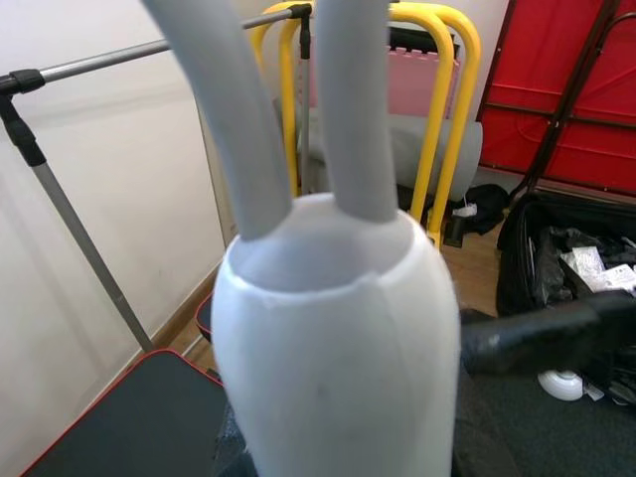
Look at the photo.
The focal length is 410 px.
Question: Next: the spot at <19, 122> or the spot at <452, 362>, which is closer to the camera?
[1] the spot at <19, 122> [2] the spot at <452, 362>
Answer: [2]

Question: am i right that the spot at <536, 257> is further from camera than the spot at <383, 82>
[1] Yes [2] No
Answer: [1]

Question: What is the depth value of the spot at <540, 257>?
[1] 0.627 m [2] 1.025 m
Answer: [2]

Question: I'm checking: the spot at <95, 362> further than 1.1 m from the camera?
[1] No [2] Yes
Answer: [1]

